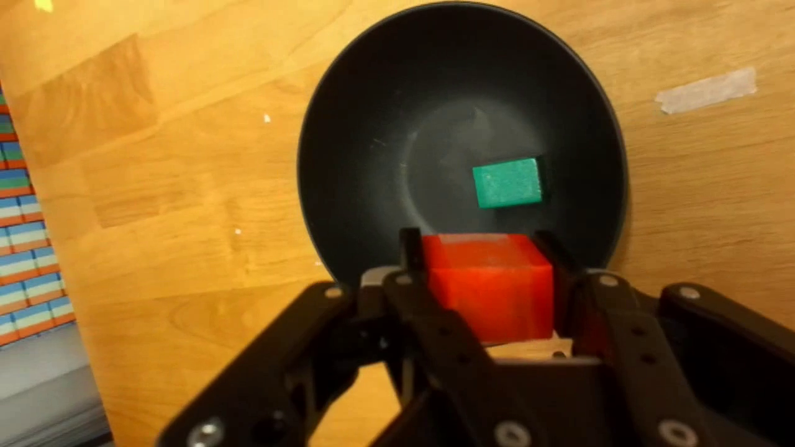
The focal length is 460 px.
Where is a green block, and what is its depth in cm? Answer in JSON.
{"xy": [510, 184], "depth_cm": 25.5}
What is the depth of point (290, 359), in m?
0.092
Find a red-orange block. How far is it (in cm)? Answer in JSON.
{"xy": [497, 297], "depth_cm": 13.4}
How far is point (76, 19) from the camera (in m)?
0.415
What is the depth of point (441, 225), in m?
0.298
